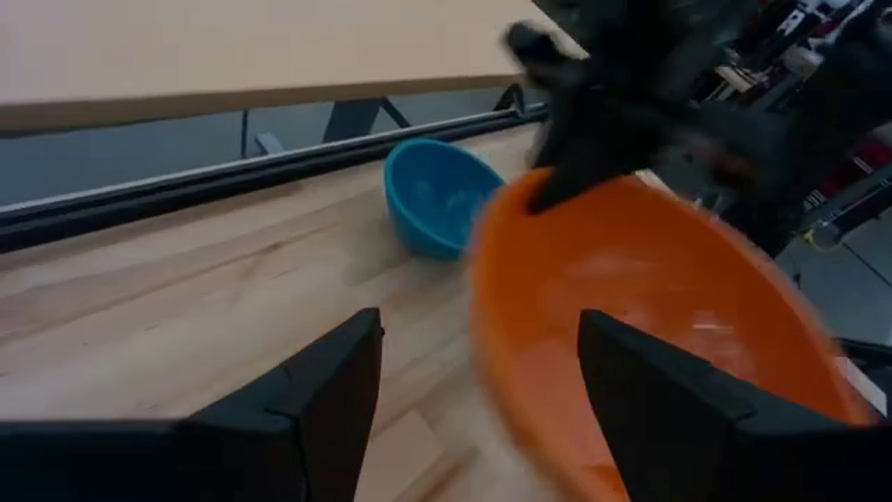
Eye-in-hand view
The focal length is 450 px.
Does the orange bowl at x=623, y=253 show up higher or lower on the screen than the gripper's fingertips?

In the image, the orange bowl at x=623, y=253 appears higher than the gripper's fingertips.

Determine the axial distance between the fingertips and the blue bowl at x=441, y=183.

That'd be 0.41 m.

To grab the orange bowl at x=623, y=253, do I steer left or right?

Easy: right.

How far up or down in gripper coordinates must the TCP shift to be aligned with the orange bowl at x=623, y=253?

The gripper should go 0.05 m down.

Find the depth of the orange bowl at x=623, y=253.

It's 0.30 m away.

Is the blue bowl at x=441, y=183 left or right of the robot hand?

That's left.

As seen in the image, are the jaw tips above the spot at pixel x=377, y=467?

Yes.

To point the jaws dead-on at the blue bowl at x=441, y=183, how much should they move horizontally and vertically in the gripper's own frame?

The gripper should go 0.02 m left and 0.04 m down.

